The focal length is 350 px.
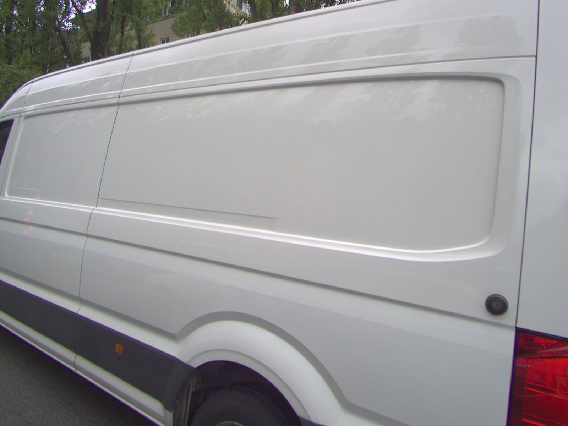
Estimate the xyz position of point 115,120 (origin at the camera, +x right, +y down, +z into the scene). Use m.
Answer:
(-1.16, -0.62, 2.49)

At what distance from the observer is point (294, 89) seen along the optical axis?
1.46m

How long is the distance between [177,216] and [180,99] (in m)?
0.68

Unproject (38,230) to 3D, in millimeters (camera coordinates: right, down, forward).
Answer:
(-1862, 134, 2744)

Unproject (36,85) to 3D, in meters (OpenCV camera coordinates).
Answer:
(-2.24, -1.11, 3.31)

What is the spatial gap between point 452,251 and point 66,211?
2546 millimetres

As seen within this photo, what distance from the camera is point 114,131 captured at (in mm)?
2427

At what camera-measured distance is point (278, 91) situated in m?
1.54

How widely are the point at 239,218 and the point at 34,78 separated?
3090 mm

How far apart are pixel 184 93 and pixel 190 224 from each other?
2.65ft

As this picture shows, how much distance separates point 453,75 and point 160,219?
1617mm

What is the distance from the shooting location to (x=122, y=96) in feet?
8.04

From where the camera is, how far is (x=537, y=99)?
985mm

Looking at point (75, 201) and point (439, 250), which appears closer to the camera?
point (439, 250)

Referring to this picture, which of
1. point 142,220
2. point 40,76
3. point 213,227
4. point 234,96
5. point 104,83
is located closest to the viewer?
point 234,96

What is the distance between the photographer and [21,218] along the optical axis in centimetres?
293

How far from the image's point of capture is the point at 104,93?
2589 millimetres

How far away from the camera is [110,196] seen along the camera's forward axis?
92.7 inches

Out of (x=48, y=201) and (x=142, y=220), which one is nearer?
(x=142, y=220)

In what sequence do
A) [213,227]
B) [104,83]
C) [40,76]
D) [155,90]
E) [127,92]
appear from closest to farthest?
[213,227]
[155,90]
[127,92]
[104,83]
[40,76]

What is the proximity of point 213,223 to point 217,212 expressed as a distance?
6cm

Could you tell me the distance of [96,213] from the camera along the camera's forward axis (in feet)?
7.81
